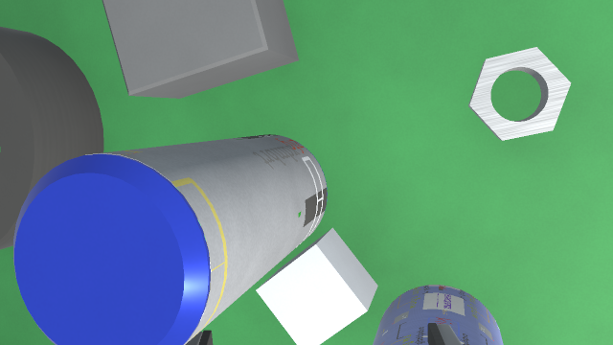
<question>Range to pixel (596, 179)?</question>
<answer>22 cm</answer>
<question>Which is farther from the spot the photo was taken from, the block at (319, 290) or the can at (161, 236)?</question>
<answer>The block</answer>
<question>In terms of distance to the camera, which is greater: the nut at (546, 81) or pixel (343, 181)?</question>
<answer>Pixel (343, 181)</answer>
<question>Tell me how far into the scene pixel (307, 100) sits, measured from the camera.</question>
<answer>25 cm</answer>
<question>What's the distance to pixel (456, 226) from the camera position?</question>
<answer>24 cm</answer>
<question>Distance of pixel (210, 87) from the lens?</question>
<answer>25 cm</answer>
